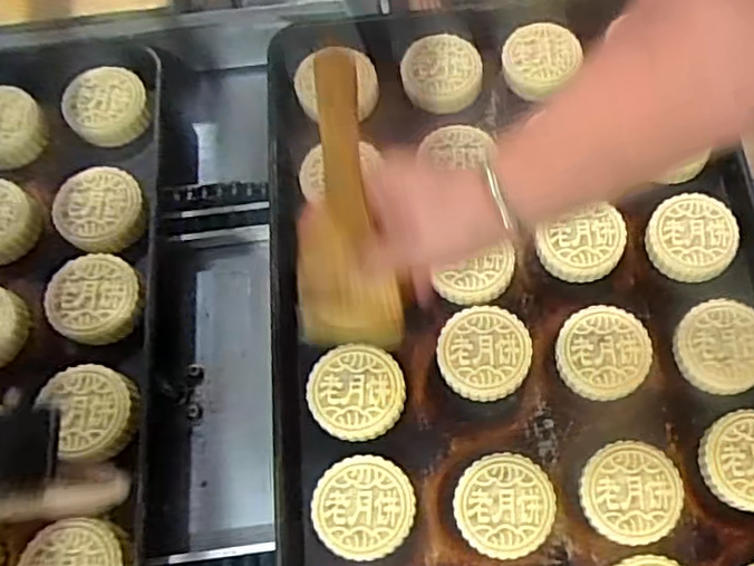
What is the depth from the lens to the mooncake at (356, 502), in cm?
48.4
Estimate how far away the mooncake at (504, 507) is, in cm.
48.5
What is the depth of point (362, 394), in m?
0.497
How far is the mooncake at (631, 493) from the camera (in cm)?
48.7
